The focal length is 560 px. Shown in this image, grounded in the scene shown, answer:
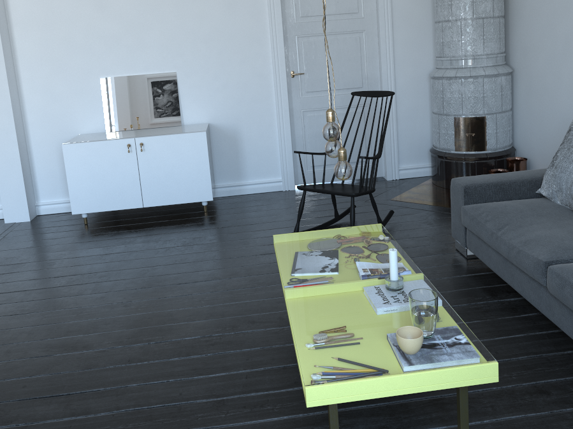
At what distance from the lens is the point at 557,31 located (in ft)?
13.5

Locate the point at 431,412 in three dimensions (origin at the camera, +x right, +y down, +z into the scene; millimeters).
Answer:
(548, 741, 2240)

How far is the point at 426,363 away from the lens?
10.7m

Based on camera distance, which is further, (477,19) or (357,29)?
(357,29)

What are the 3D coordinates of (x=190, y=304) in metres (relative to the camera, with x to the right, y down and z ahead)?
(-0.54, 0.50, 3.29)

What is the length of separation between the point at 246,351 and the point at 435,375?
1.18 metres

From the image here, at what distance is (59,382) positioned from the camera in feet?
8.70

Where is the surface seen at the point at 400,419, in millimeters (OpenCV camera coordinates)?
(427, 760, 2216)

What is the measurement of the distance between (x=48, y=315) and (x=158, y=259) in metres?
0.88

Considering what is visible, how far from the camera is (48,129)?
17.0 feet

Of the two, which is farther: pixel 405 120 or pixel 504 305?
pixel 405 120

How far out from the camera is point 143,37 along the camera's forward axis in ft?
16.4

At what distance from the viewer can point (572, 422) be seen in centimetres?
212

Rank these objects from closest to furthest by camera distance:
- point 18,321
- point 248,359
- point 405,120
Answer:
point 248,359
point 18,321
point 405,120

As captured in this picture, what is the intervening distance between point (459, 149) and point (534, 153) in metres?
0.61

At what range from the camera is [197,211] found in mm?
5070

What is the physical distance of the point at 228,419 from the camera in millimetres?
2304

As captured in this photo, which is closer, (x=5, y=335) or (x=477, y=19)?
(x=5, y=335)

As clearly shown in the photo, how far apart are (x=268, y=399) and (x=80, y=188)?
3.08m

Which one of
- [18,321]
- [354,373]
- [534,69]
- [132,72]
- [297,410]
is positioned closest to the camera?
[297,410]

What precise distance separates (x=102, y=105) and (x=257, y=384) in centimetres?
354

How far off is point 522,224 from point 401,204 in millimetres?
1802

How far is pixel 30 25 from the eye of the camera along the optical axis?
4887mm
